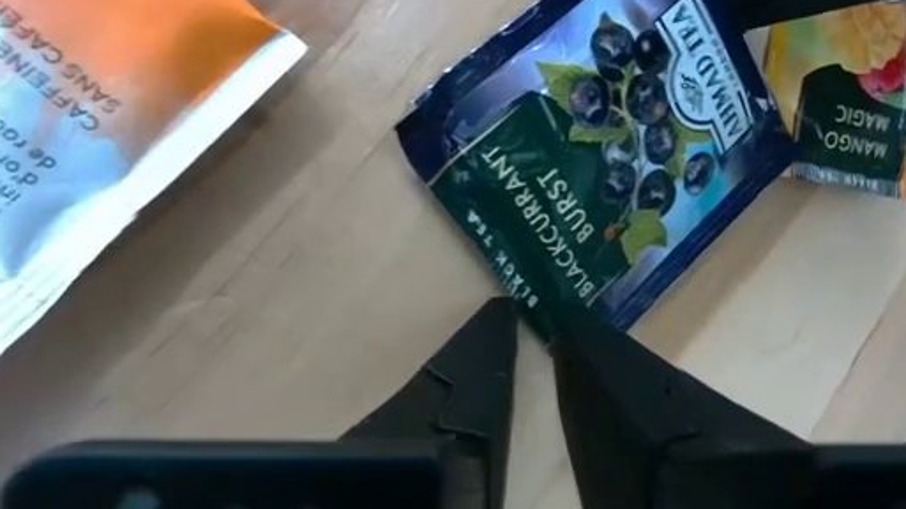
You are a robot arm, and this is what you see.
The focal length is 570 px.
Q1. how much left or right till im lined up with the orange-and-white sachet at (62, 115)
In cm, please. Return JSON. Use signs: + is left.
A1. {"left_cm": 6.1}

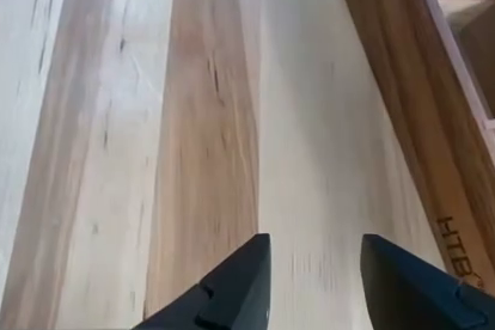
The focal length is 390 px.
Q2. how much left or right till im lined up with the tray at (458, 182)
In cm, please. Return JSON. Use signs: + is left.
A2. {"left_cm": -7.1}

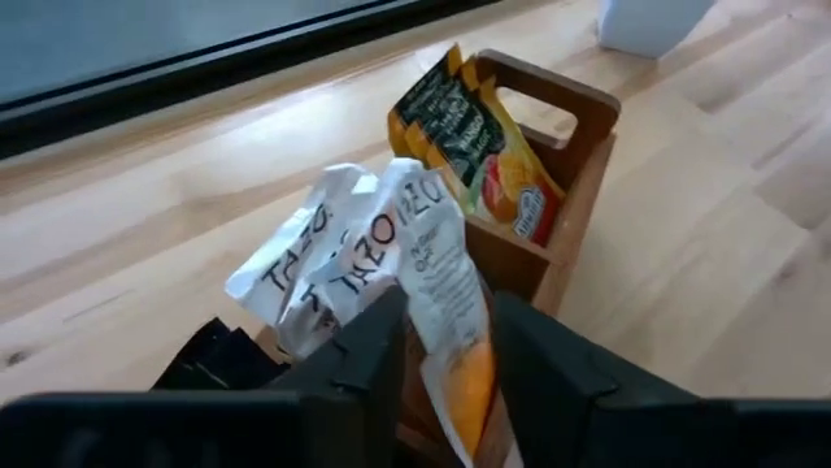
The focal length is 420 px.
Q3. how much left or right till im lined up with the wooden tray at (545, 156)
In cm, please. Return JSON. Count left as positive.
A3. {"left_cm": -5.4}

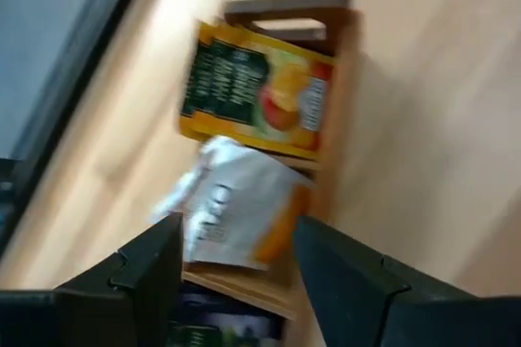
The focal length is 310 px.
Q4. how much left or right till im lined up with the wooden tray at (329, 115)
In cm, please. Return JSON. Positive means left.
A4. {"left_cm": -4.8}

